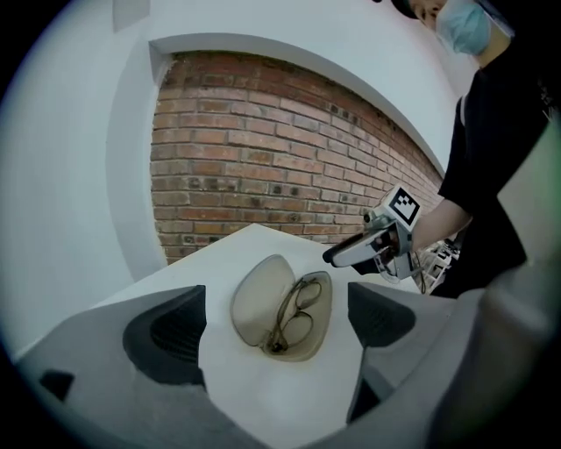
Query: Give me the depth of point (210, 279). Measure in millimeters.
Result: ~238 millimeters
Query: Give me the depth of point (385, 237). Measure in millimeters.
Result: ~179 millimeters
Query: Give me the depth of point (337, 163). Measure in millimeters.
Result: ~566 millimeters
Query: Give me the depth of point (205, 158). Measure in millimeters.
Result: ~411 millimeters
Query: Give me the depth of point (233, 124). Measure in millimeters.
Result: ~397 millimeters
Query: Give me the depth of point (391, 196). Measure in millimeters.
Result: ~177 millimeters
